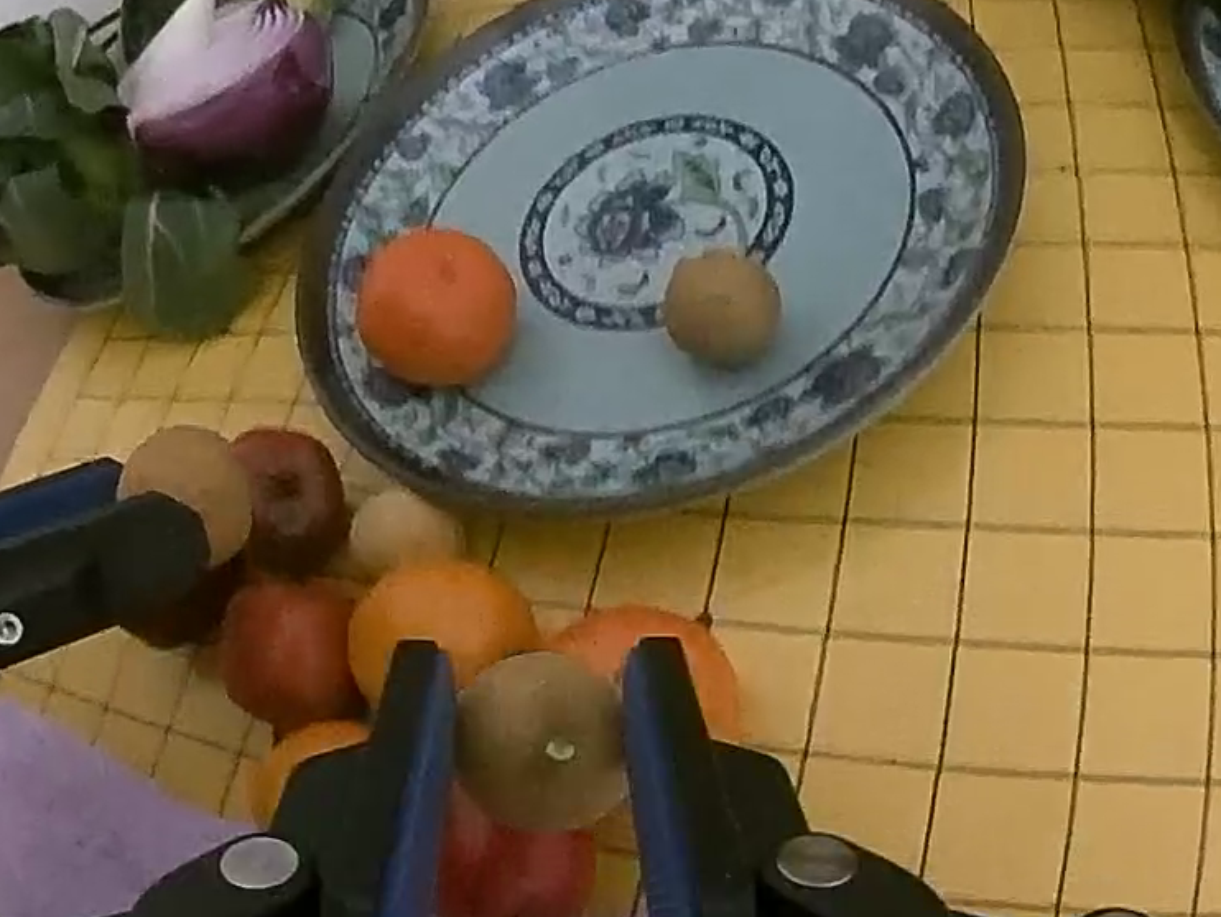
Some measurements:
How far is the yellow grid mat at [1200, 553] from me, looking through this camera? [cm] 15.3 centimeters
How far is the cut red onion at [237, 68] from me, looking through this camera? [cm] 26.6 centimeters
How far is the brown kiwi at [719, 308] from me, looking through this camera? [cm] 19.5 centimeters
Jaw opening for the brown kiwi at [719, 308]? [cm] 2.5 centimeters
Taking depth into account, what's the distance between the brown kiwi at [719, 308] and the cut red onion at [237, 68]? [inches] 6.3 inches
